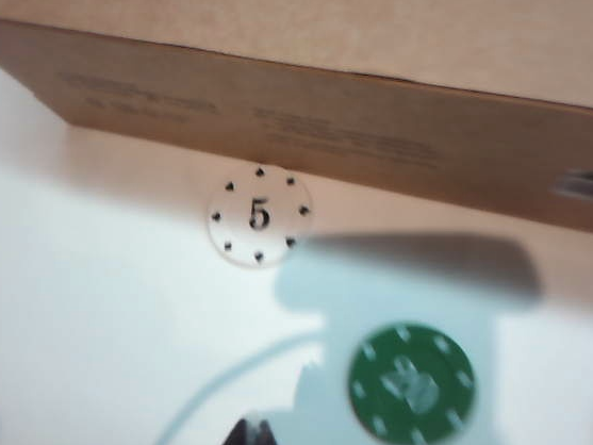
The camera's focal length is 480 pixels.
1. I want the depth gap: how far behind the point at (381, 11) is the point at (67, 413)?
6.1 cm
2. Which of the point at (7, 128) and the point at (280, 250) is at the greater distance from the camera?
the point at (7, 128)
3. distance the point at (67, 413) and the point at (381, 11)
16.5 cm
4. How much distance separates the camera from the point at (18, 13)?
13.2 cm
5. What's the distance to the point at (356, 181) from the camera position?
17.0 cm
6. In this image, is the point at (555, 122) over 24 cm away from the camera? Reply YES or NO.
NO
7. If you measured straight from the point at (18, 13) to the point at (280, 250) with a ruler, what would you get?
10.3 cm
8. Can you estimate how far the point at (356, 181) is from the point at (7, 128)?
15.1 cm
